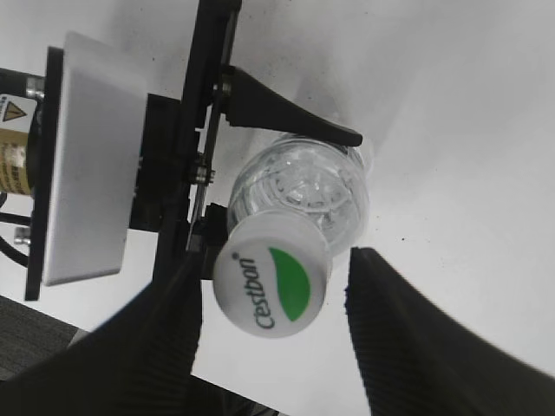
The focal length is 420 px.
camera to the cap seen at (270, 287) distance pls
A) 106 mm
B) 57 mm
Answer: A) 106 mm
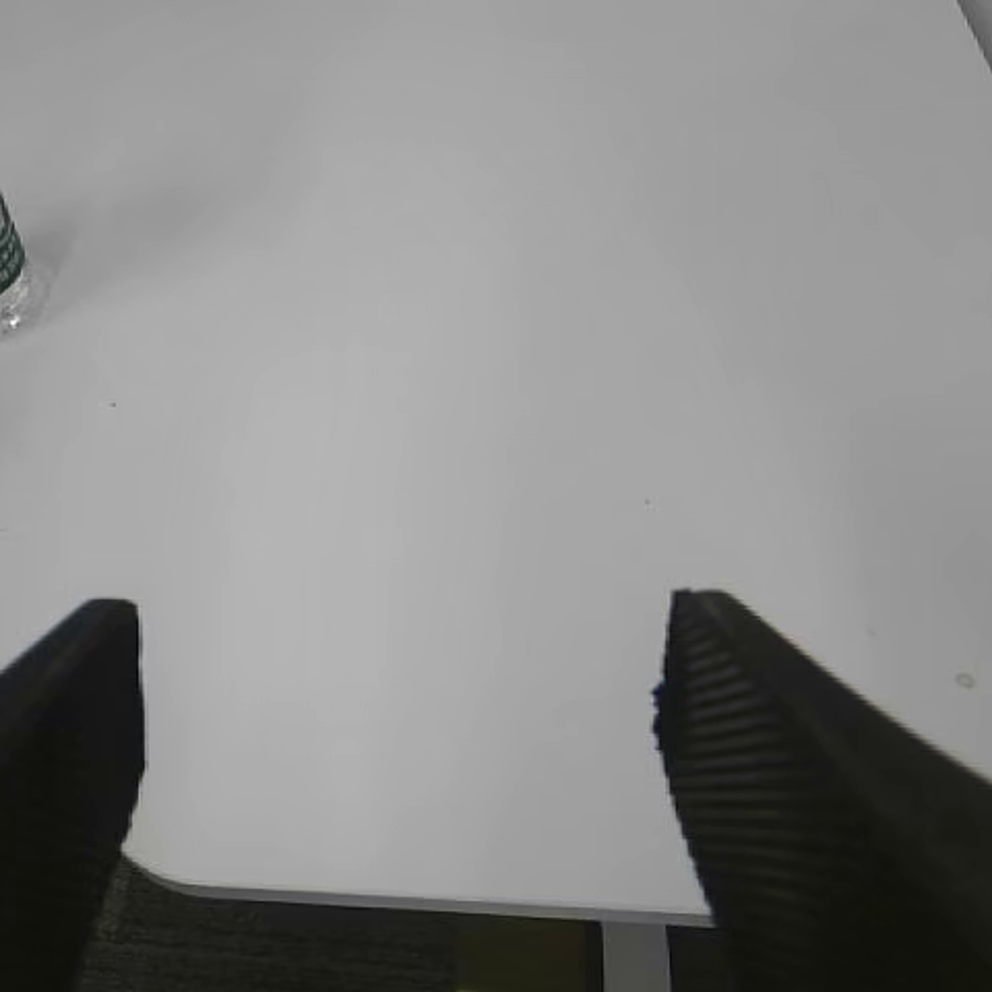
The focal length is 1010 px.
camera to the leg distance pls
A) 371 mm
B) 171 mm
C) 807 mm
Answer: A) 371 mm
